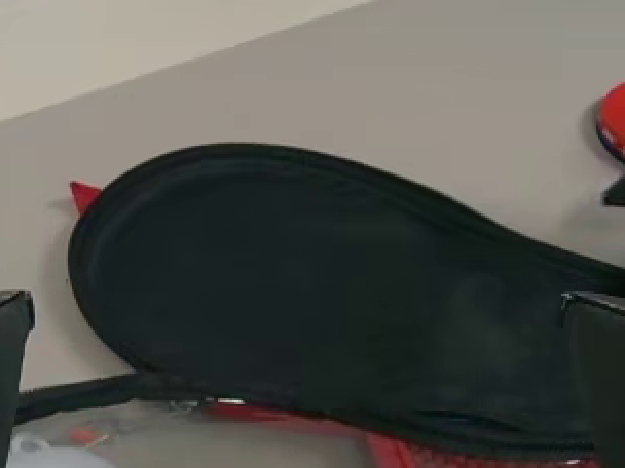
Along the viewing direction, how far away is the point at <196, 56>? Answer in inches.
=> Estimated at 21.8 in.
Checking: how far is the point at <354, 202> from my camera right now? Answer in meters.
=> Depth: 0.394 m.
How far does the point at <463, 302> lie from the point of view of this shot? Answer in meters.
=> Depth: 0.340 m.
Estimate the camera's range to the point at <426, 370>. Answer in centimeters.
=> It's about 30.6 cm away.
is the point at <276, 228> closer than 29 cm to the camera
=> No.
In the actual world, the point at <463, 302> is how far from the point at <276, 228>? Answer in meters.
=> Close to 0.092 m.
